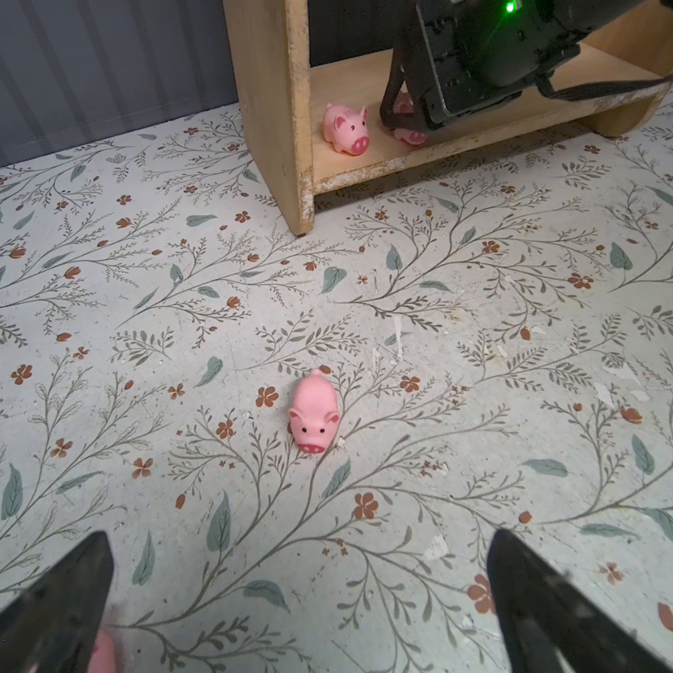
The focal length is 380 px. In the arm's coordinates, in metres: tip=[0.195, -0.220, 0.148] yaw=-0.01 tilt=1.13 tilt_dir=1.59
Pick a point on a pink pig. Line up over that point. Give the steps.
Pink pig: at (315, 410)
Where the gripper would land: (311, 607)
Offset right in the picture ≈ 0.006 m
Offset up in the picture ≈ 0.096 m
Picture right, in the arm's axes = (cos(yaw), sin(yaw)) = (cos(-0.01), sin(-0.01)) = (1.000, -0.010)
Picture up, in the arm's axes = (-sin(yaw), cos(yaw)) = (0.010, 1.000)
Move = offset right × picture right + offset up × picture up = 0.006 × (1.000, -0.010) + 0.096 × (0.010, 1.000) = (0.007, 0.096) m
Goal = tip + move = (0.195, -0.220) + (0.007, 0.096) = (0.202, -0.124) m
Length of the move = √(0.007² + 0.096²) = 0.096 m
Lined up before the move (within 0.02 m)? 0.096 ≥ 0.02, so no
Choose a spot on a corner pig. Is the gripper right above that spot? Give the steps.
Corner pig: at (345, 129)
Where the gripper would land: (311, 607)
Offset right in the picture ≈ 0.039 m
Offset up in the picture ≈ 0.299 m
Picture right, in the arm's axes = (cos(yaw), sin(yaw)) = (cos(-0.01), sin(-0.01)) = (1.000, -0.010)
Picture up, in the arm's axes = (-sin(yaw), cos(yaw)) = (0.010, 1.000)
Move = offset right × picture right + offset up × picture up = 0.039 × (1.000, -0.010) + 0.299 × (0.010, 1.000) = (0.042, 0.299) m
Goal = tip + move = (0.195, -0.220) + (0.042, 0.299) = (0.237, 0.079) m
Length of the move = √(0.042² + 0.299²) = 0.302 m
Lined up (within 0.02 m)? 0.302 ≥ 0.02, so no
